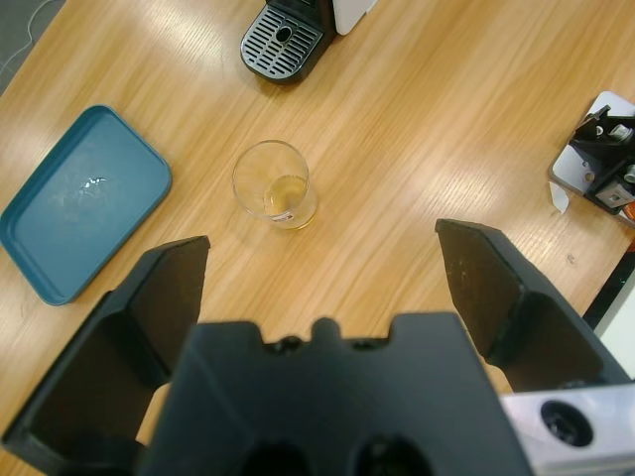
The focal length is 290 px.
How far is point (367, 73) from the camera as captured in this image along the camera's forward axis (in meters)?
0.346

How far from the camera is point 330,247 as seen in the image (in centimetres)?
33.5

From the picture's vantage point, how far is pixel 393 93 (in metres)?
0.339

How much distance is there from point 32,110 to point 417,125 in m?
0.538

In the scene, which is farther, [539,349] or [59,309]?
[59,309]

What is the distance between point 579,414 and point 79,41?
0.633 metres

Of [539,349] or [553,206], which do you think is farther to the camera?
[553,206]

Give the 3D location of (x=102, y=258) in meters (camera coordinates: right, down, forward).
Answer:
(-0.277, 0.001, 0.367)

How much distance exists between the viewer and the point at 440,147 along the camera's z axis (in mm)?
327

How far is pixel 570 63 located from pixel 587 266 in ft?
0.730

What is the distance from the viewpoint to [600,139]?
28.1 centimetres

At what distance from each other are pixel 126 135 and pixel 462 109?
41.5 centimetres

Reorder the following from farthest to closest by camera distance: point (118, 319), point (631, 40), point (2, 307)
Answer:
1. point (2, 307)
2. point (631, 40)
3. point (118, 319)

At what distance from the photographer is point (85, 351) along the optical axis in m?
0.063

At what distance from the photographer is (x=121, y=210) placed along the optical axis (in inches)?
14.67

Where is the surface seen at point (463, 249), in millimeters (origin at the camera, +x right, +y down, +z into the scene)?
(48, -3, 101)

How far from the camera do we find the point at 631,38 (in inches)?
12.03
